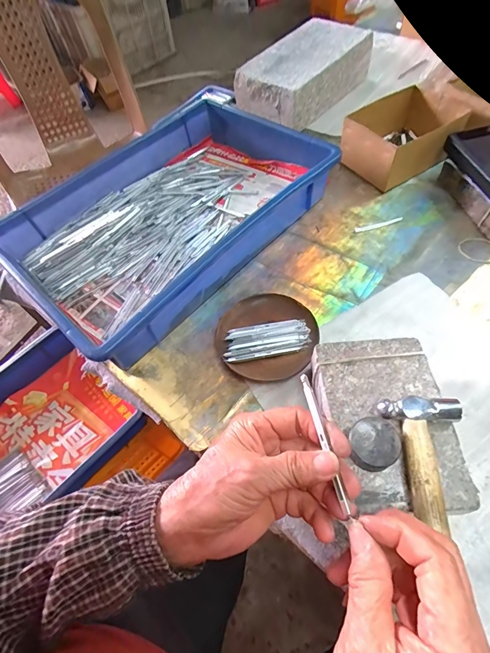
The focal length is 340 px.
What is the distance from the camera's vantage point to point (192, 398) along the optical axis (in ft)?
1.26

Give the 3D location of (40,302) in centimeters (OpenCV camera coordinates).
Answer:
(-22.8, -2.6, 38.2)

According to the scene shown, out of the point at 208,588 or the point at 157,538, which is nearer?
the point at 157,538

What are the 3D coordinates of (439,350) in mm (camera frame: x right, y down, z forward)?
(218, 27, 385)

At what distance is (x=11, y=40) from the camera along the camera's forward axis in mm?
676

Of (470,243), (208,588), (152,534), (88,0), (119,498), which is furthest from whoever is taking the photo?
(88,0)

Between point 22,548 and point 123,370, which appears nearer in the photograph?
point 22,548

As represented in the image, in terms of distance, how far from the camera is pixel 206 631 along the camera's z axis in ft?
1.19

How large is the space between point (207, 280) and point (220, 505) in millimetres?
277

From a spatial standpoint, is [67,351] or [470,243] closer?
[470,243]

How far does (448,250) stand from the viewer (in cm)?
46.0

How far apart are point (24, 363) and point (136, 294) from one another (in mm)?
392

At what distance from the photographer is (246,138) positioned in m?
0.61

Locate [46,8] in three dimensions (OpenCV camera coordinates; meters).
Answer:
(-0.776, -1.245, 1.340)

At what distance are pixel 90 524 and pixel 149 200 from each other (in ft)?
1.48

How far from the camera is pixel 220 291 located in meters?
0.46

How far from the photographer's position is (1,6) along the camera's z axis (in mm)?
642

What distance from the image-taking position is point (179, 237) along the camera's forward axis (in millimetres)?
503

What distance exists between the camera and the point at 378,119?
562 millimetres

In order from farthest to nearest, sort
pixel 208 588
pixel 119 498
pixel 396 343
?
pixel 208 588
pixel 396 343
pixel 119 498

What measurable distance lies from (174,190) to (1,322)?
3.179ft

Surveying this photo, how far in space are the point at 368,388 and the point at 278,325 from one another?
133 millimetres

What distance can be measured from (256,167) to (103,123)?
1.36m
